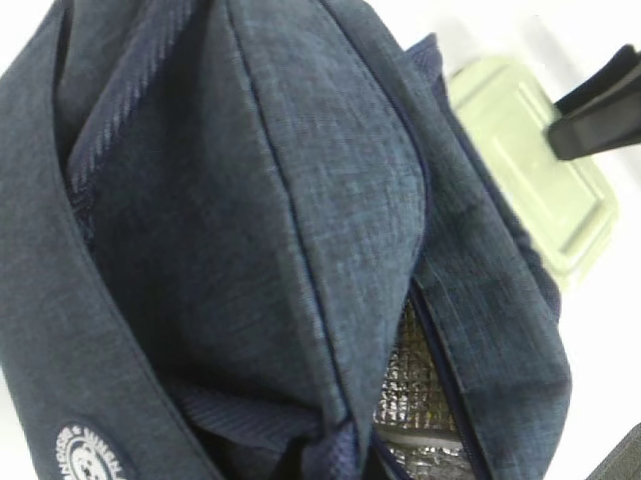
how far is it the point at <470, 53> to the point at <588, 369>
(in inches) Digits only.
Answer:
10.4
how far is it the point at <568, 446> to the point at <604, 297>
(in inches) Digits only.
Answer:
4.7
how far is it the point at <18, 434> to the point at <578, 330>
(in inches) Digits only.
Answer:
14.9
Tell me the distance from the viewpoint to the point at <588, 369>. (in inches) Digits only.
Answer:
14.9
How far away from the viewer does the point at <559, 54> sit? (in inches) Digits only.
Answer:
17.2
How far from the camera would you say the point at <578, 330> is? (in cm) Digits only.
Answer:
38.3
